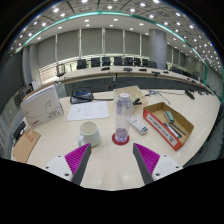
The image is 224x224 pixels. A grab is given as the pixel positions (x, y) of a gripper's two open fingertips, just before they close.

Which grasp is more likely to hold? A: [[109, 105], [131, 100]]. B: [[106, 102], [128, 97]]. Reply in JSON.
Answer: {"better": "A", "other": "slips"}

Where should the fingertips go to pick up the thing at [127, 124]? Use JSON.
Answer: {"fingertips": [[113, 102], [136, 107]]}

